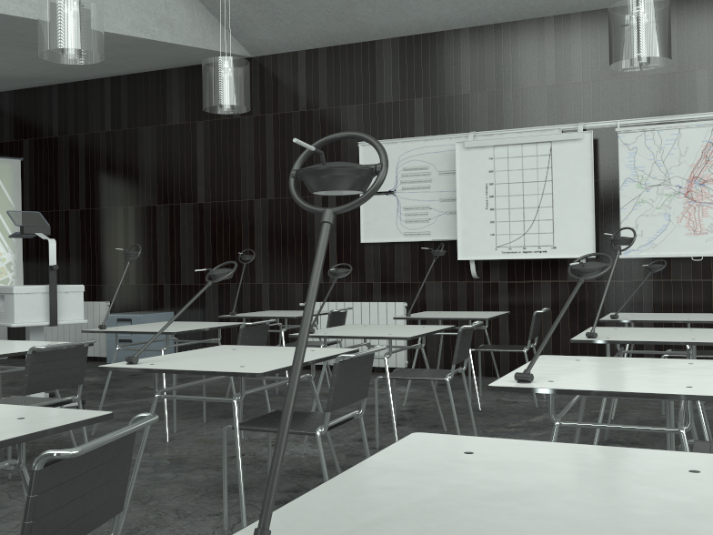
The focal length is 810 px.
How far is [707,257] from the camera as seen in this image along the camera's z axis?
6.75 metres

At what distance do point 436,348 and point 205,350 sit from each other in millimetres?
4364

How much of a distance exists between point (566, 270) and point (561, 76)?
1728 millimetres

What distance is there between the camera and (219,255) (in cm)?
852

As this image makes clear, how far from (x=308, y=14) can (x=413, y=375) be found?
437cm

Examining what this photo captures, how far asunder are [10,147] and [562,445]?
373 inches

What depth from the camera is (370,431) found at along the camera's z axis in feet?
16.4

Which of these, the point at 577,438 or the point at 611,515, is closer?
the point at 611,515

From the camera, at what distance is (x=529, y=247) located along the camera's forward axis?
7077mm

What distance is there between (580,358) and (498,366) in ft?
14.5

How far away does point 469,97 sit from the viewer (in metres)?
7.54

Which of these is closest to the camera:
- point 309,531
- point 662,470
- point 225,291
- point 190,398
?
point 309,531

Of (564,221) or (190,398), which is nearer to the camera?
(190,398)

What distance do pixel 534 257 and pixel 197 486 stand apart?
417cm

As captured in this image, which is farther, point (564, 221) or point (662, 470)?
point (564, 221)

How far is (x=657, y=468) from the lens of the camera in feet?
4.52

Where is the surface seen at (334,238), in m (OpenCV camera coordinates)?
(-0.22, -0.29, 8.02)

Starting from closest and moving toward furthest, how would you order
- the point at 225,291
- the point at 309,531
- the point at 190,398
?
1. the point at 309,531
2. the point at 190,398
3. the point at 225,291

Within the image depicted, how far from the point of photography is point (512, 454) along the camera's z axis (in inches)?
58.6

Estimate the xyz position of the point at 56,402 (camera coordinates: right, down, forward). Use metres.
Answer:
(-1.36, 0.61, 3.64)

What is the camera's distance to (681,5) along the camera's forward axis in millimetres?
6889

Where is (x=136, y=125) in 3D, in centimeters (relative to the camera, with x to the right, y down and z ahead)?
(-246, -159, 896)

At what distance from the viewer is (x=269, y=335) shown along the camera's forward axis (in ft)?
27.2
